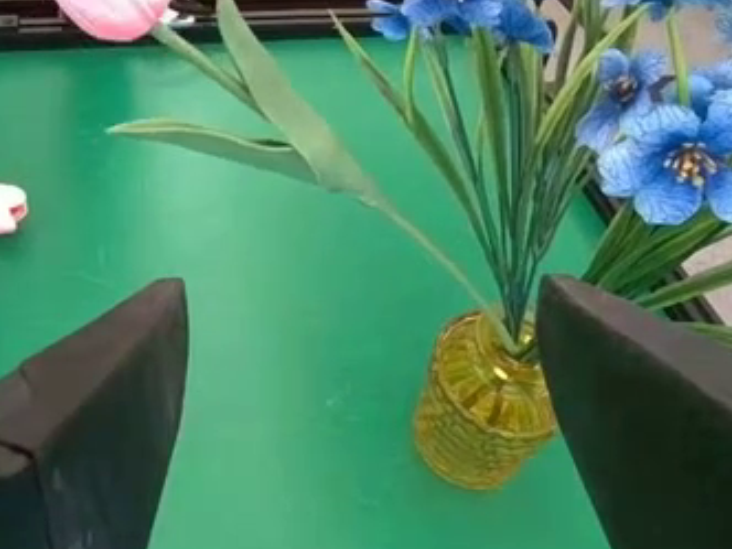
Operator: From where the fingers are now, what move reaches the vase located at 483,415? Give all three directions. In inches, please.
Robot: The arm brings its fingertips to the vase located at 483,415 by translating the gripper 3.1 inches to the right, 6.1 inches down and 7.0 inches forward.
